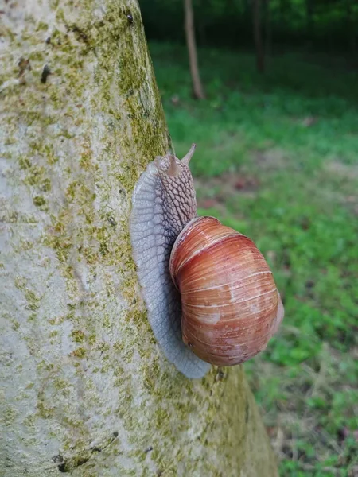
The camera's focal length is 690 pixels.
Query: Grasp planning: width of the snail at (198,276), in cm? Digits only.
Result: 3.3
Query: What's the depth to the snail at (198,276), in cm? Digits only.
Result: 18.4
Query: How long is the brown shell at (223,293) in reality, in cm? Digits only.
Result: 4.0
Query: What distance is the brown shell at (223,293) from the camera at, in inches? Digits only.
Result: 7.1
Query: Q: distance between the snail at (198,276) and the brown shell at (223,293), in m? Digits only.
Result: 0.008
